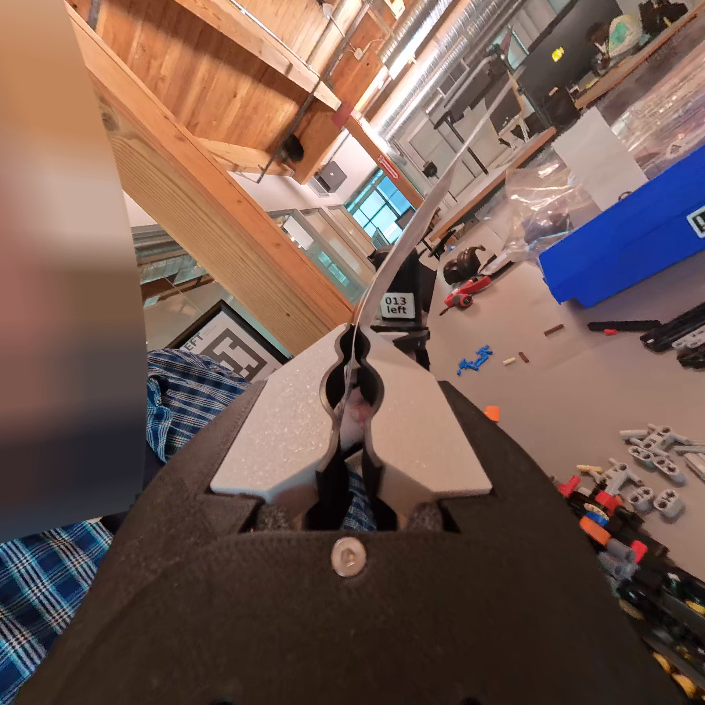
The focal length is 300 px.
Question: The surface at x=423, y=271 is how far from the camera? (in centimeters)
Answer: 141.1 cm.

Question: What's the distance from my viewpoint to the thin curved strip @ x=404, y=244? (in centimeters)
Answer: 12.3 cm.

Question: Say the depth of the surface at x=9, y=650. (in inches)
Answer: 7.1 in.

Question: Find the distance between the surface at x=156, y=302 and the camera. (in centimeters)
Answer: 355.8 cm.

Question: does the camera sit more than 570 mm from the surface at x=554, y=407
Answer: No.

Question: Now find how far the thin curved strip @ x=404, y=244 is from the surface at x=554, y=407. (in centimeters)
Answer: 28.0 cm.

